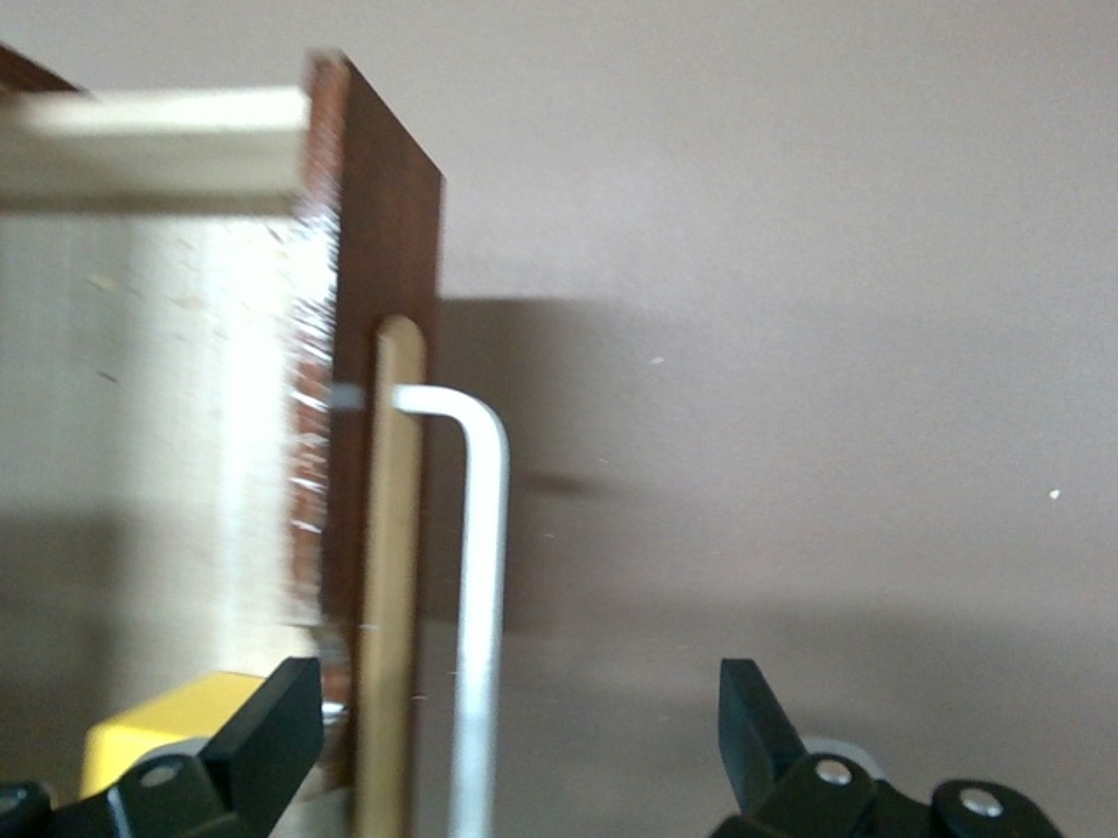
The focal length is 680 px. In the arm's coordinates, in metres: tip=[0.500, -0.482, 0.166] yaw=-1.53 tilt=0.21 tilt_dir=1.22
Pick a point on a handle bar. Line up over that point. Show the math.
Handle bar: at (474, 594)
Going straight down, the gripper lands at: (612, 547)
Offset right in the image: about -0.021 m
Offset up in the image: about 0.014 m, ignoring height (the point only appears below the landing spot because of the viewpoint)
Image right, in the arm's axes = (cos(yaw), sin(yaw)) = (cos(-1.53), sin(-1.53)) = (0.041, -0.999)
Image up, in the arm's axes = (-sin(yaw), cos(yaw)) = (0.999, 0.041)
Move = offset right * image right + offset up * image up = -0.021 * (0.041, -0.999) + 0.014 * (0.999, 0.041) = (0.013, 0.022) m
New position = tip + move = (0.500, -0.482) + (0.013, 0.022) = (0.513, -0.460) m
Length of the move = sqrt(0.013^2 + 0.022^2) = 0.026 m
Lined up before the move (within 0.02 m)? 0.026 >= 0.02, so no
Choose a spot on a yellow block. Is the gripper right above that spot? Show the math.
Yellow block: at (166, 727)
Going straight down, the gripper lands at: (612, 547)
Offset right in the image: about -0.112 m
Offset up in the image: about -0.024 m
Image right, in the arm's axes = (cos(yaw), sin(yaw)) = (cos(-1.53), sin(-1.53)) = (0.041, -0.999)
Image up, in the arm's axes = (-sin(yaw), cos(yaw)) = (0.999, 0.041)
Move = offset right * image right + offset up * image up = -0.112 * (0.041, -0.999) + (-0.024) * (0.999, 0.041) = (-0.029, 0.111) m
New position = tip + move = (0.500, -0.482) + (-0.029, 0.111) = (0.471, -0.371) m
Length of the move = sqrt((-0.029)^2 + 0.111^2) = 0.115 m
Lined up (within 0.02 m)? 0.115 >= 0.02, so no
